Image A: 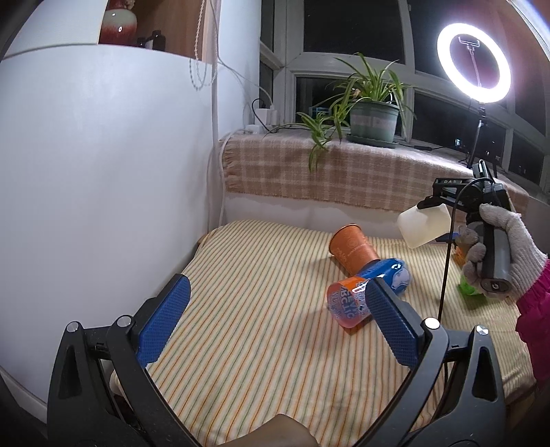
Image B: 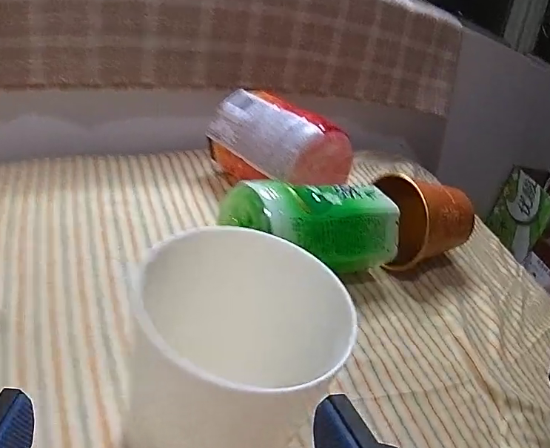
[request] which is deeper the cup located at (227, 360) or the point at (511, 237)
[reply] The point at (511, 237) is the more distant one.
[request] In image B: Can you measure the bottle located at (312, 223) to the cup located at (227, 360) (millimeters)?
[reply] ~106mm
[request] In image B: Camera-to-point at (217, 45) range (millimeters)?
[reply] It's 387mm away.
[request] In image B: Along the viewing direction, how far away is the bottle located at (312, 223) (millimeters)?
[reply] I'd say 267mm.
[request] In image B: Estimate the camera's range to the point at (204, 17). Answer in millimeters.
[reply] Its depth is about 366mm.
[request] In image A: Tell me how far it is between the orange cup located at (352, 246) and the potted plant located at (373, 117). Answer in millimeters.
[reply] Around 334mm, point to point.
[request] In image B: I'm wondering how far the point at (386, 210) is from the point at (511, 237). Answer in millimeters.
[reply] Roughly 594mm in a straight line.
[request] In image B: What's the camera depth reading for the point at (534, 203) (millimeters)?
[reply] About 726mm from the camera.
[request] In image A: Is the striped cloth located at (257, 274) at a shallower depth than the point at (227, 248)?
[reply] yes
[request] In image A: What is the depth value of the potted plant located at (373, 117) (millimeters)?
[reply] I'd estimate 437mm.
